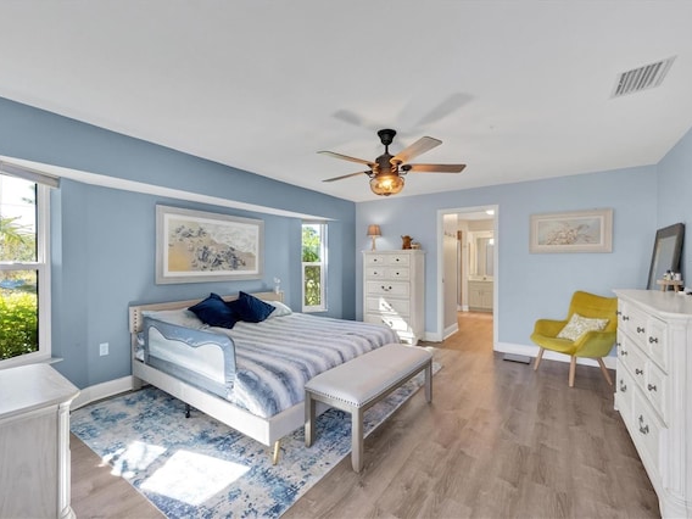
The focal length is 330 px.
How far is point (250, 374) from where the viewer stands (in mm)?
2258

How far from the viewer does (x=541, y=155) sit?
3.49m

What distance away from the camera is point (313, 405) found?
2396 mm

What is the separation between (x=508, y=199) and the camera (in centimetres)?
473

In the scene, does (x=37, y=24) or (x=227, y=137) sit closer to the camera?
(x=37, y=24)

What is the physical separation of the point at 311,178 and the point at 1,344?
3.40m

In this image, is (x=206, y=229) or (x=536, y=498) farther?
(x=206, y=229)

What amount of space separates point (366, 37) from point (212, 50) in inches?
32.2

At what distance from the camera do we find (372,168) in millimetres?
2717

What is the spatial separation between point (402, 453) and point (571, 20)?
8.72 feet

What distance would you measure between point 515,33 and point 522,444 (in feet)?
8.60

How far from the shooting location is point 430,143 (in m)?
2.19

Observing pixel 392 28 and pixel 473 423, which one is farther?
pixel 473 423

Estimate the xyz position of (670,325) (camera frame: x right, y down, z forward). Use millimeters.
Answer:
(1608, 329, 1646)

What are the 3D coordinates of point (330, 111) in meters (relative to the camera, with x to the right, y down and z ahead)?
(-0.11, -1.10, 2.44)

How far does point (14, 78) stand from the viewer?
2.01 m

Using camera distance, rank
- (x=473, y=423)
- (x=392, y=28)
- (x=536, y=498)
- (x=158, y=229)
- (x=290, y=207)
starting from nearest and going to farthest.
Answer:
(x=392, y=28)
(x=536, y=498)
(x=473, y=423)
(x=158, y=229)
(x=290, y=207)

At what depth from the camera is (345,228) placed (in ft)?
19.6

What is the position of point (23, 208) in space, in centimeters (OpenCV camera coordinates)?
(-276, -43, 280)

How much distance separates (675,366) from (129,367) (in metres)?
4.25

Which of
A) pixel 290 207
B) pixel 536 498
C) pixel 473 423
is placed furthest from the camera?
pixel 290 207

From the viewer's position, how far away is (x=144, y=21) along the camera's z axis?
1.53 metres

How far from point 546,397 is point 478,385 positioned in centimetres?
62
